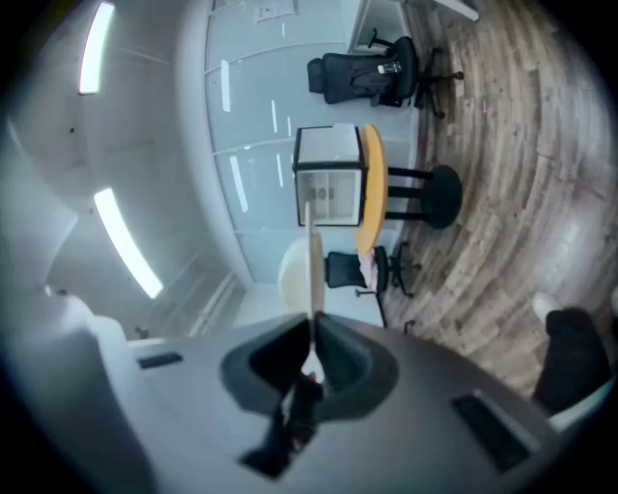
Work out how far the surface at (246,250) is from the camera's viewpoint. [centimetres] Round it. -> Approx. 218 cm.
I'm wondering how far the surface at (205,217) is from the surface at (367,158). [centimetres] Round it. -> Approx. 228 cm.
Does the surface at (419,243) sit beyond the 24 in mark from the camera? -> Yes.
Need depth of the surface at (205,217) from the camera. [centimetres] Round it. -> Approx. 193 cm.
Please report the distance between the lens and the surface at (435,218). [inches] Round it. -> Approx. 40 in.
